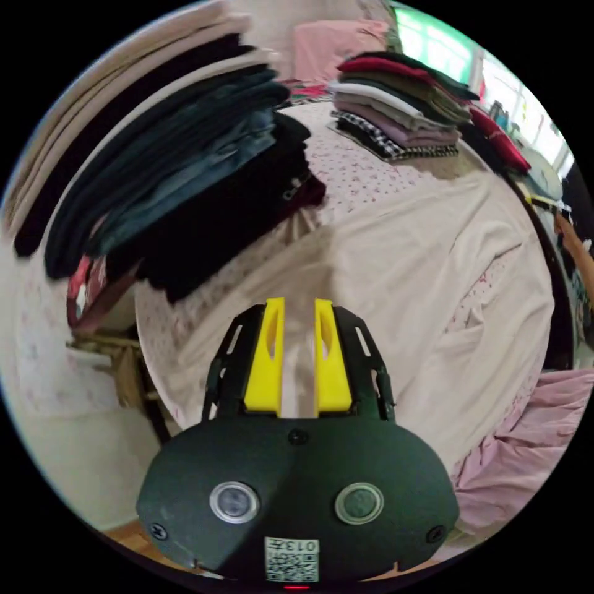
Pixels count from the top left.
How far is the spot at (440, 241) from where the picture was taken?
approximately 29.1 cm
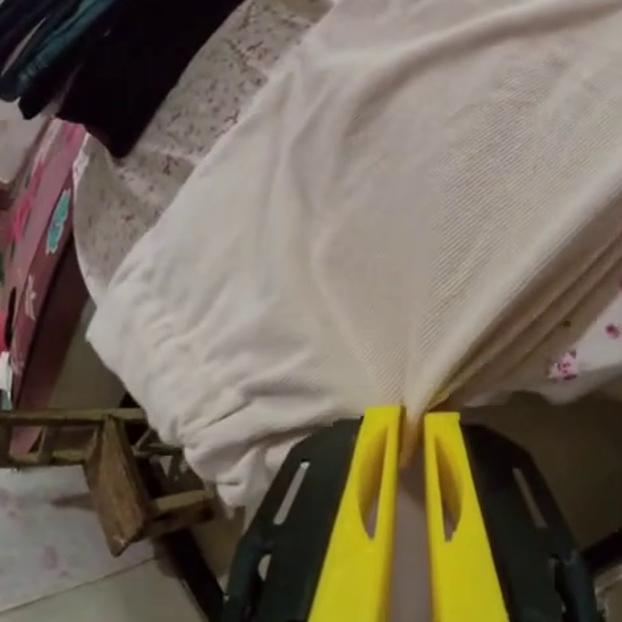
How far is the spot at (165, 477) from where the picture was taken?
approximately 173.3 cm
